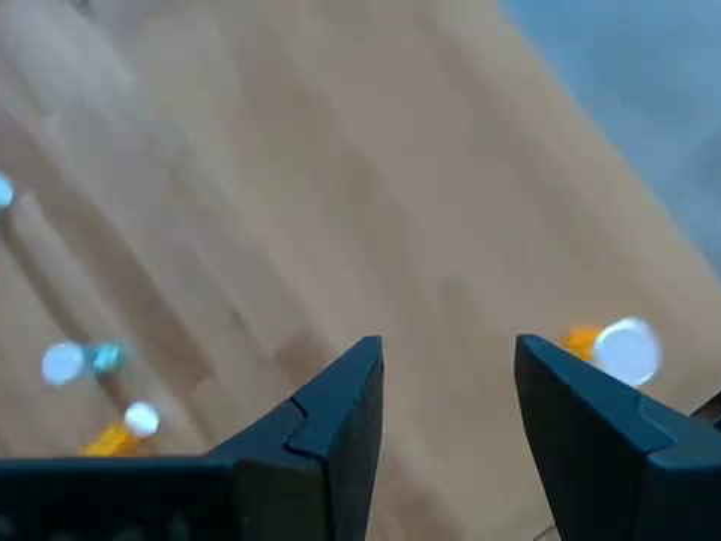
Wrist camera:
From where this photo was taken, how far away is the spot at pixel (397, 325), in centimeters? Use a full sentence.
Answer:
The estimated depth of the spot at pixel (397, 325) from the camera is 26.8 cm.
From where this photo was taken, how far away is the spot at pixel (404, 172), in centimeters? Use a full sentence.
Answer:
The estimated depth of the spot at pixel (404, 172) from the camera is 27.2 cm.
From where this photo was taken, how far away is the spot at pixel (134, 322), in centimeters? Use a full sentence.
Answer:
The estimated depth of the spot at pixel (134, 322) from the camera is 43.8 cm.
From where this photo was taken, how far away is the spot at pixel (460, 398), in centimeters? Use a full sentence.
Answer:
The estimated depth of the spot at pixel (460, 398) from the camera is 26.1 cm.
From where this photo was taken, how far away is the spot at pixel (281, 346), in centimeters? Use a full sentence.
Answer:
The estimated depth of the spot at pixel (281, 346) from the camera is 42.3 cm.
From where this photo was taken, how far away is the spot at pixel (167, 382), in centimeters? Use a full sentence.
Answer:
The estimated depth of the spot at pixel (167, 382) from the camera is 43.0 cm.
